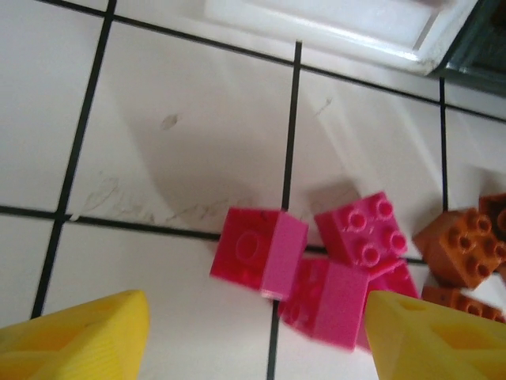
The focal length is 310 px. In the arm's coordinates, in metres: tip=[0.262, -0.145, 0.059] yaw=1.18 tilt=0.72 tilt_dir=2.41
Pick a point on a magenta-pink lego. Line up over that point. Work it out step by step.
Magenta-pink lego: pixel (262, 243)
Where the gripper would land: (222, 289)
Gap right in the image ≈ 0.009 m
Gap up in the image ≈ 0.020 m
Image right, in the arm's axes = (cos(yaw), sin(yaw)) = (cos(1.18), sin(1.18)) = (0.381, 0.925)
Image up, in the arm's axes = (-sin(yaw), cos(yaw)) = (-0.925, 0.381)
Move = gap right × image right + gap up × image up = 0.009 × (0.381, 0.925) + 0.020 × (-0.925, 0.381) = (-0.015, 0.016) m
Target = tip + move = (0.262, -0.145) + (-0.015, 0.016) = (0.247, -0.129) m
Length of the move = √((-0.015)² + 0.016²) = 0.022 m
Already lined up (within 0.02 m)? 0.022 ≥ 0.02, so no
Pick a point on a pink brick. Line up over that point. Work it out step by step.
Pink brick: pixel (362, 237)
Where the gripper would land: (222, 289)
Gap right in the image ≈ 0.060 m
Gap up in the image ≈ 0.024 m
Image right, in the arm's axes = (cos(yaw), sin(yaw)) = (cos(1.18), sin(1.18)) = (0.381, 0.925)
Image up, in the arm's axes = (-sin(yaw), cos(yaw)) = (-0.925, 0.381)
Move = gap right × image right + gap up × image up = 0.060 × (0.381, 0.925) + 0.024 × (-0.925, 0.381) = (0.001, 0.065) m
Target = tip + move = (0.262, -0.145) + (0.001, 0.065) = (0.263, -0.080) m
Length of the move = √(0.001² + 0.065²) = 0.065 m
Already lined up (within 0.02 m)? 0.065 ≥ 0.02, so no
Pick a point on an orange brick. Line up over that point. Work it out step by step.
Orange brick: pixel (461, 249)
Where the gripper would land: (222, 289)
Gap right in the image ≈ 0.113 m
Gap up in the image ≈ 0.019 m
Image right, in the arm's axes = (cos(yaw), sin(yaw)) = (cos(1.18), sin(1.18)) = (0.381, 0.925)
Image up, in the arm's axes = (-sin(yaw), cos(yaw)) = (-0.925, 0.381)
Move = gap right × image right + gap up × image up = 0.113 × (0.381, 0.925) + 0.019 × (-0.925, 0.381) = (0.025, 0.112) m
Target = tip + move = (0.262, -0.145) + (0.025, 0.112) = (0.287, -0.033) m
Length of the move = √(0.025² + 0.112²) = 0.115 m
Already lined up (within 0.02 m)? 0.115 ≥ 0.02, so no
